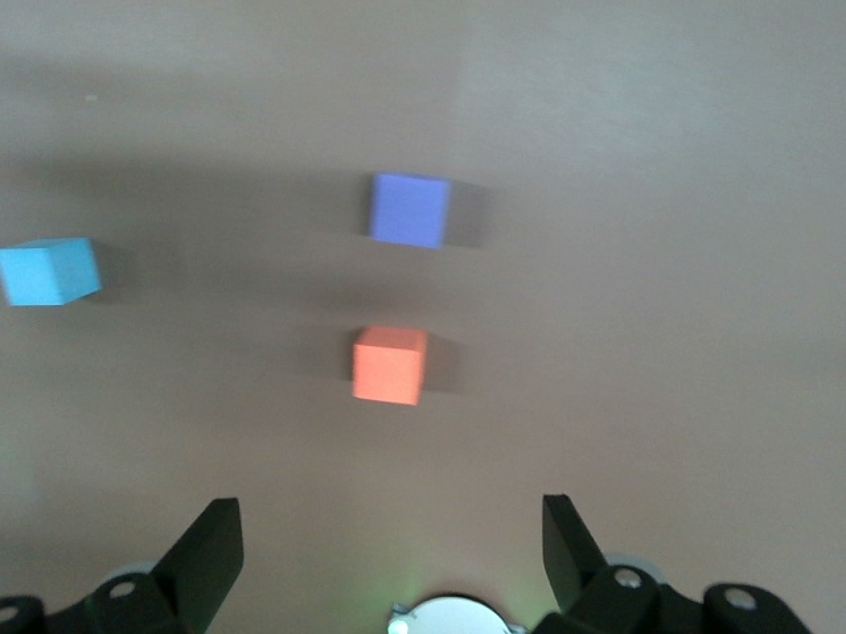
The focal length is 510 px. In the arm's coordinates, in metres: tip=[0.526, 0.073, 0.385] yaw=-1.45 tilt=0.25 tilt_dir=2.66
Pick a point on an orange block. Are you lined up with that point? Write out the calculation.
Orange block: at (389, 355)
Going straight down, the gripper lands at: (465, 256)
Error right in the image: about -0.072 m
Error up in the image: about -0.089 m
Image right, in the arm's axes = (cos(yaw), sin(yaw)) = (cos(-1.45), sin(-1.45)) = (0.121, -0.993)
Image up, in the arm's axes = (-sin(yaw), cos(yaw)) = (0.993, 0.121)
Move = error right * image right + error up * image up = -0.072 * (0.121, -0.993) + (-0.089) * (0.993, 0.121) = (-0.097, 0.061) m
Goal = tip + move = (0.526, 0.073) + (-0.097, 0.061) = (0.429, 0.134) m
Length of the move = sqrt((-0.097)^2 + 0.061^2) = 0.115 m
Lined up (within 0.02 m)? 0.115 >= 0.02, so no
